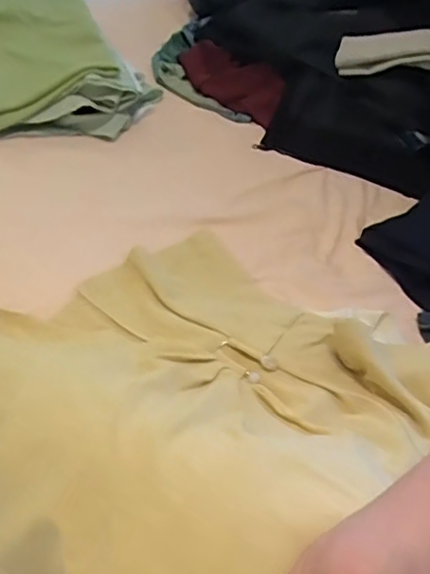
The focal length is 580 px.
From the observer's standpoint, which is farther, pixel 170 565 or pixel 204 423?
pixel 204 423

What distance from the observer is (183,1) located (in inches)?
46.49

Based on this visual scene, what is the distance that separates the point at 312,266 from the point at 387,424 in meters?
0.254

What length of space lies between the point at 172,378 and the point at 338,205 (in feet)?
1.414

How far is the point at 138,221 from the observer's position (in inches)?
31.09

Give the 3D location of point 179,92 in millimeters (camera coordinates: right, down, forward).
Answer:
(-62, -336, 1009)

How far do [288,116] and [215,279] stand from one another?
36.1 cm

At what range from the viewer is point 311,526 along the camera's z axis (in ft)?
1.245

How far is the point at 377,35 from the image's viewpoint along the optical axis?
35.19 inches

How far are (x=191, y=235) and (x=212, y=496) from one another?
0.451 meters

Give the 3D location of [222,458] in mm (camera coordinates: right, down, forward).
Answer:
(5, 125, 419)

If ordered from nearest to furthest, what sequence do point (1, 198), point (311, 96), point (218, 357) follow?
point (218, 357)
point (1, 198)
point (311, 96)

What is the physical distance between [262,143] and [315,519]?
2.345 ft

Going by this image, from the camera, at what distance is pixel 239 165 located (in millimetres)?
888

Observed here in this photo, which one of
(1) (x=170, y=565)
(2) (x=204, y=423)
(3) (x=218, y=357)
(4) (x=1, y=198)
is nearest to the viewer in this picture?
(1) (x=170, y=565)

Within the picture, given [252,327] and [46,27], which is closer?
[252,327]

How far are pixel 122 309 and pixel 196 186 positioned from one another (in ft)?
0.797

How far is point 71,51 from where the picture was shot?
93.8 cm

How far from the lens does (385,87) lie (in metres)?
0.907

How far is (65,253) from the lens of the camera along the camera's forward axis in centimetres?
76.5

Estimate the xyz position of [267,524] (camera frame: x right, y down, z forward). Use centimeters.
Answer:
(3.4, 15.5, 37.6)

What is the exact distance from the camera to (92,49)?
0.918 metres
